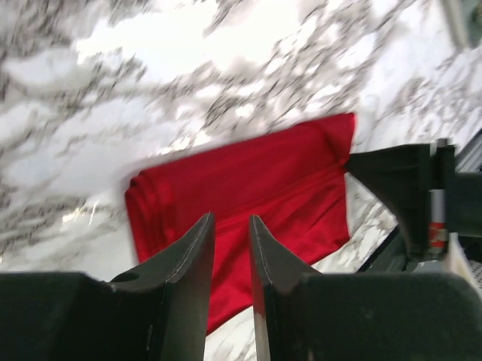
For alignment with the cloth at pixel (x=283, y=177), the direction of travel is right.
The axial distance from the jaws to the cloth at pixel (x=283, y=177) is 9.8 cm.
